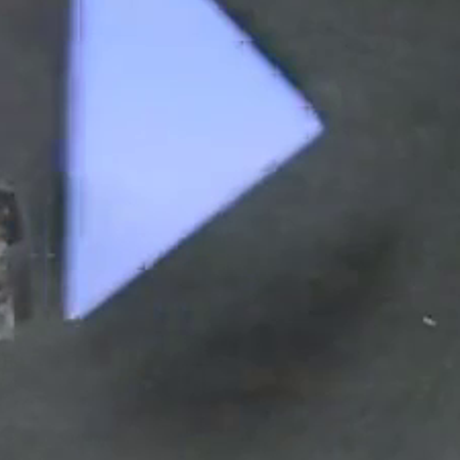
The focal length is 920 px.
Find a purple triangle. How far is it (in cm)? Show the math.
Pixel: (162, 109)
Endpoints: (63, 95), (309, 103)
Apparent span = sqrt((309 - 63)^2 + (103 - 95)^2) = 246 px
Physical span ≈ 3.7 cm
Distance = focal length * physical span / apparent span = 920 * 3.7 / 246 = 13.8 cm
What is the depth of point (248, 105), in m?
0.137
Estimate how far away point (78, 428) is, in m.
0.163
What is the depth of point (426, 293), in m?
0.154
